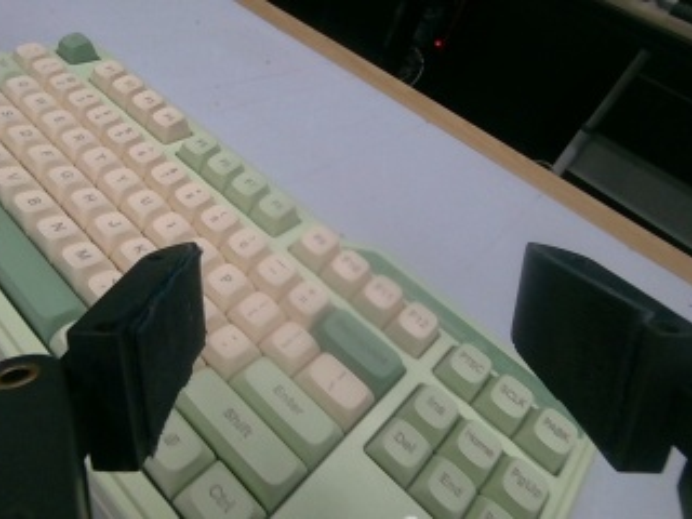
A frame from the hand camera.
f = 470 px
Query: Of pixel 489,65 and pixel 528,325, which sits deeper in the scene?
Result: Pixel 489,65 is deeper.
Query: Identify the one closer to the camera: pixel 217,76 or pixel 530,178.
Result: Looks like pixel 217,76.
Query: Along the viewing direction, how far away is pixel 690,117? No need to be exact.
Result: Depth: 136 cm.
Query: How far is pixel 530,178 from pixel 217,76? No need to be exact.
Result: It comes to 30 cm.
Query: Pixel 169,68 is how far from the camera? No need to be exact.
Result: Its depth is about 37 cm.
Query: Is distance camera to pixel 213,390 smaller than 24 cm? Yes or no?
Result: yes
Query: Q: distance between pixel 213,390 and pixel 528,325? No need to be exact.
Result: They're about 11 cm apart.
